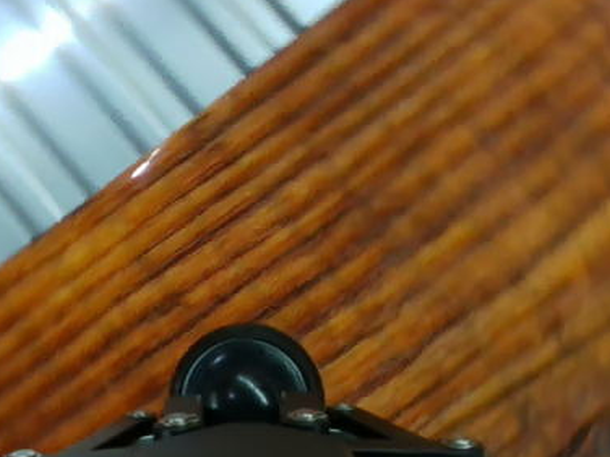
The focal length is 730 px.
How far away from the viewer does the spot at pixel 17,175 sit (inches)?
Answer:
16.8
Under 7.3 in from the camera, the spot at pixel 494,341? Write 1 for yes and 0 for no.
Answer:
0
Report the depth value at the spot at pixel 586,237. Report lengths in inches.
Answer:
16.9
How much is the distance from the spot at pixel 586,237 to the spot at pixel 17,175 (inches)?
Answer:
13.1
Quick check: how far is the spot at pixel 494,341 from the spot at pixel 130,205 (inches)?
Answer:
8.7
So how far away from us is the spot at pixel 130,205 in this picture (inches)?
Answer:
16.7
Please give distance of the spot at pixel 523,371 from the spot at pixel 398,405. Report lengths in inches.
Answer:
2.8
